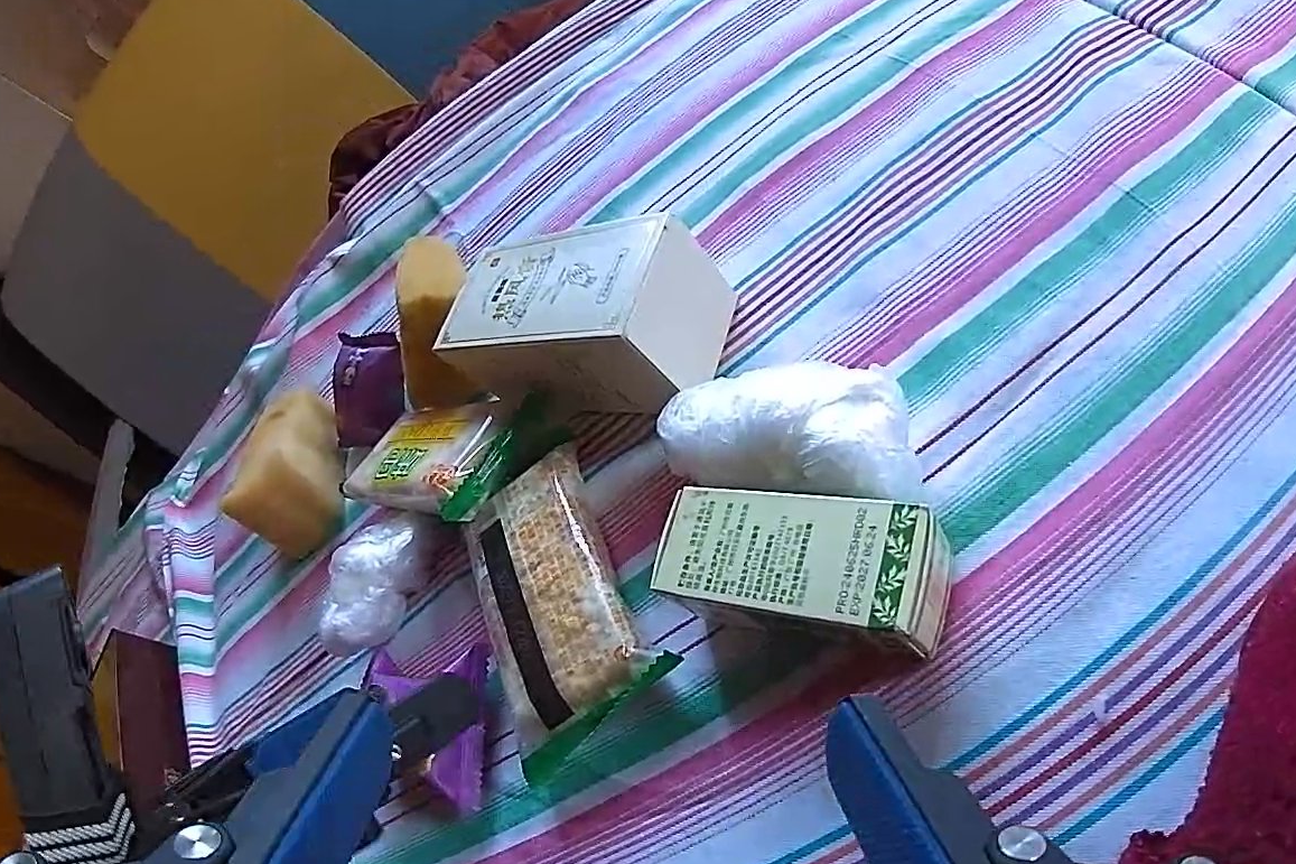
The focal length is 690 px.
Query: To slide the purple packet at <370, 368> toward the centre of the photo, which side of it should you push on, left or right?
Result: left
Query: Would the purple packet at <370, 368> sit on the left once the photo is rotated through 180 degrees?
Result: no
